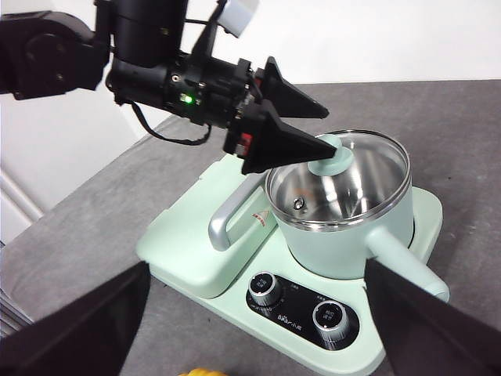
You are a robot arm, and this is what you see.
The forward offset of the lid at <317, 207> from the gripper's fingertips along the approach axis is 23.2 cm.
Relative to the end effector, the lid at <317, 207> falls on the right.
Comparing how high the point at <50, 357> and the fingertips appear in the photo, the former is lower.
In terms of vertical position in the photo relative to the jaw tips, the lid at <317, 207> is further up.
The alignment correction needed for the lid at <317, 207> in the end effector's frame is 6.3 cm to the right and 8.2 cm down.
